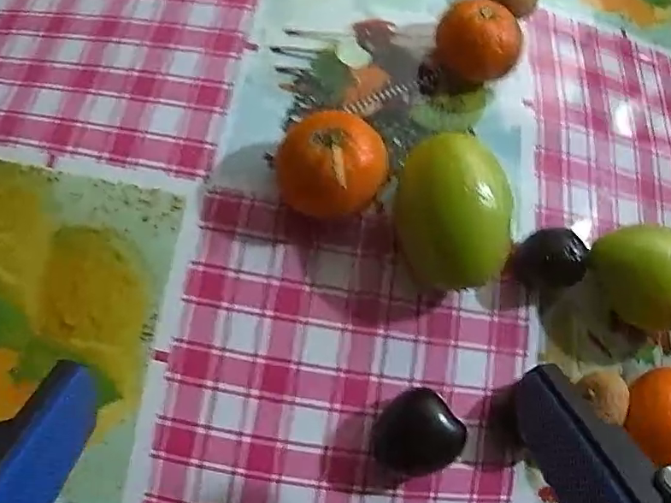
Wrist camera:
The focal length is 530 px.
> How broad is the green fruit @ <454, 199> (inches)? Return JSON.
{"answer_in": 1.5}
